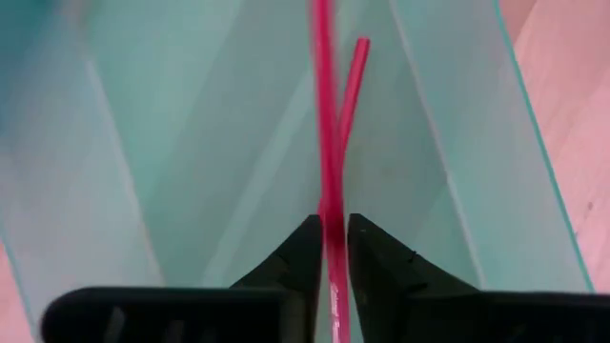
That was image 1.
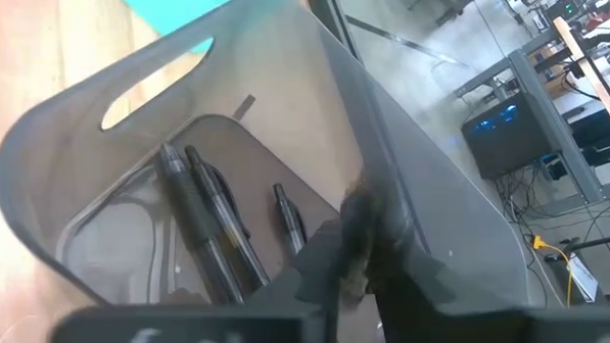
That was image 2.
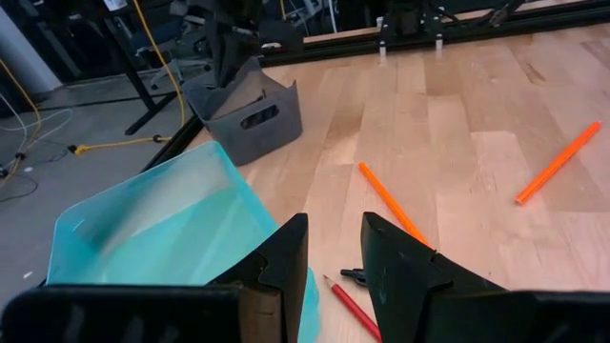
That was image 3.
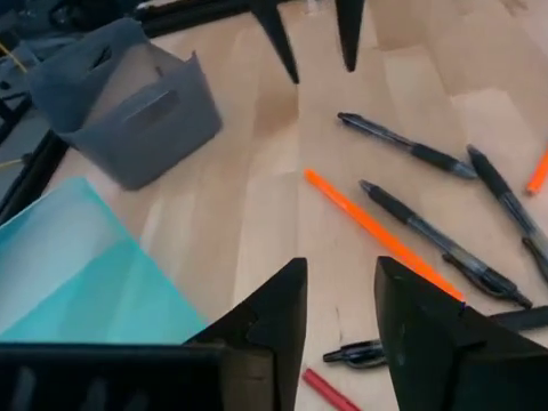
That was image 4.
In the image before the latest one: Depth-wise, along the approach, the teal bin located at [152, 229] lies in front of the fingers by 0.240 metres.
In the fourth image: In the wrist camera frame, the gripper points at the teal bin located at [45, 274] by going down.
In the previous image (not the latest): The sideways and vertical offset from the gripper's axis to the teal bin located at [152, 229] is 0.204 metres left and 0.139 metres down.
